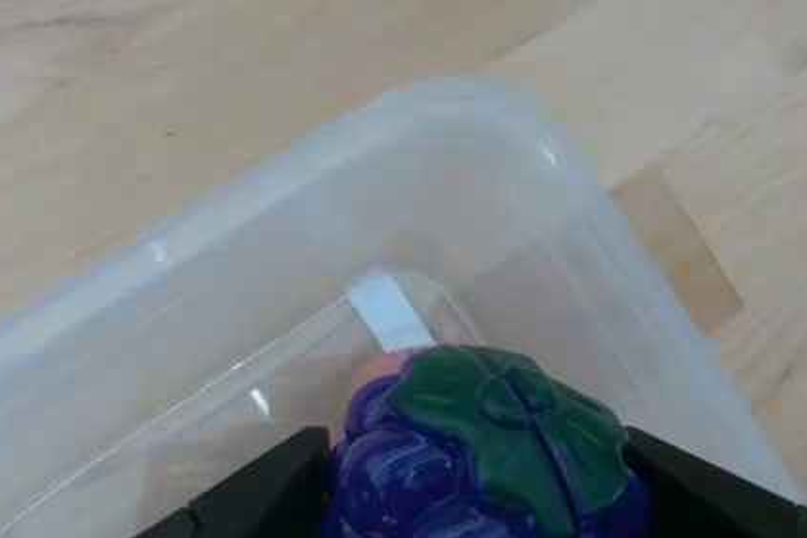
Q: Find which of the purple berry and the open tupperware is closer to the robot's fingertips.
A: the purple berry
